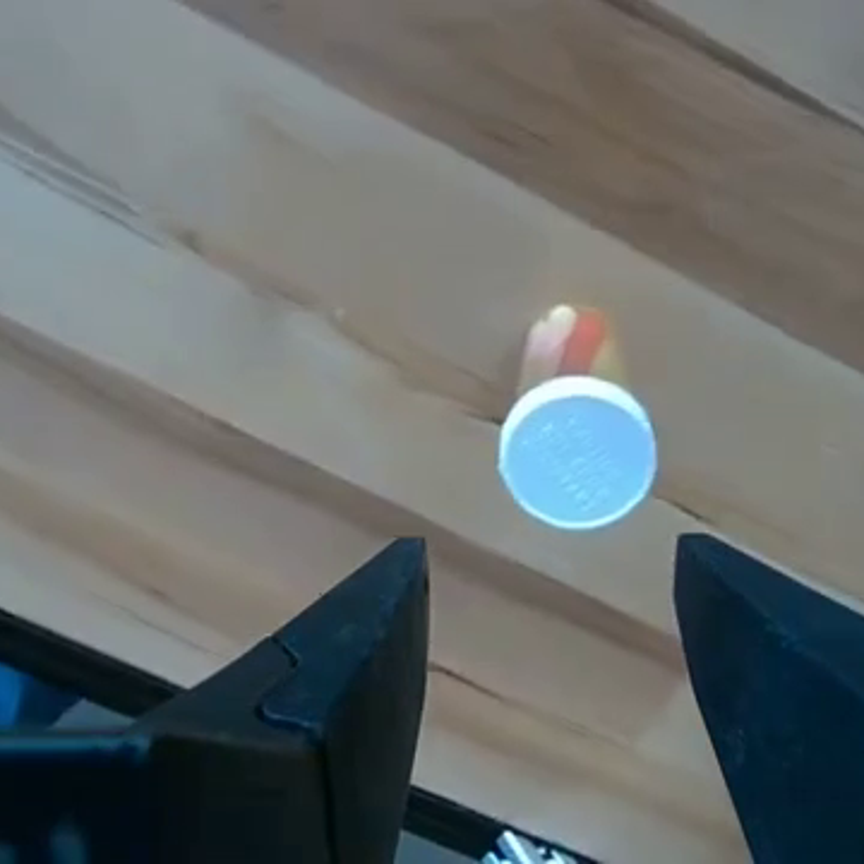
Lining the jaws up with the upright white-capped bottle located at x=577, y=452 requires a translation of 3 millimeters to the right and 9 millimeters up.
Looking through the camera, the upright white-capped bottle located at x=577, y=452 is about 124 millimeters away.
